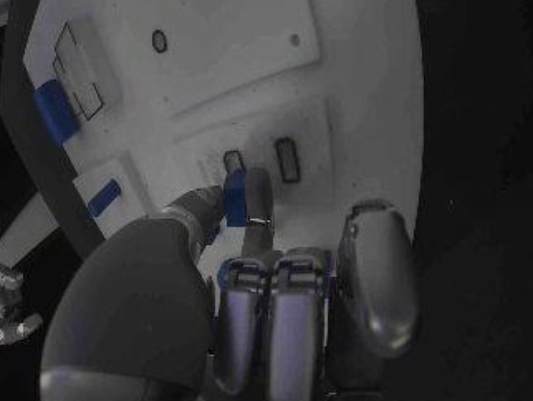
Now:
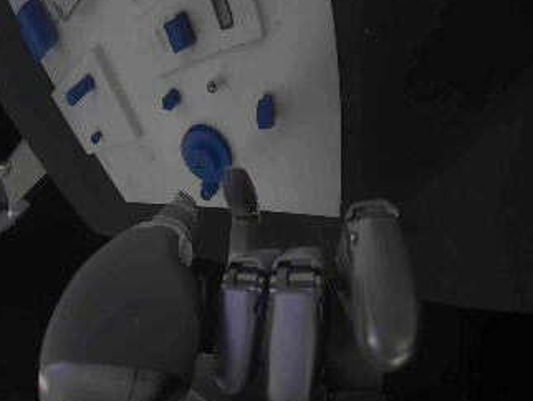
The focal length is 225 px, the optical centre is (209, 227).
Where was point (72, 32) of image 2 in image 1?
[95, 128]
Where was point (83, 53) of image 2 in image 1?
[108, 156]
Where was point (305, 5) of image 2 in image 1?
[389, 170]
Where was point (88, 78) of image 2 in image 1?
[114, 185]
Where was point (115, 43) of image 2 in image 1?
[145, 156]
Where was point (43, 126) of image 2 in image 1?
[64, 201]
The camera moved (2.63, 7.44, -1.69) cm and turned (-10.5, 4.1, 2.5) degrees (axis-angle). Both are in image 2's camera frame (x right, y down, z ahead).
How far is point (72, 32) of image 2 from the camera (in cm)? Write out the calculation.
In image 1: (95, 128)
Lens distortion: too large to triangulate
Depth by eye ≈ 20.8 cm
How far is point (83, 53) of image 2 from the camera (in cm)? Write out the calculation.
In image 1: (108, 156)
Lens distortion: too large to triangulate
Depth by eye ≈ 22.7 cm
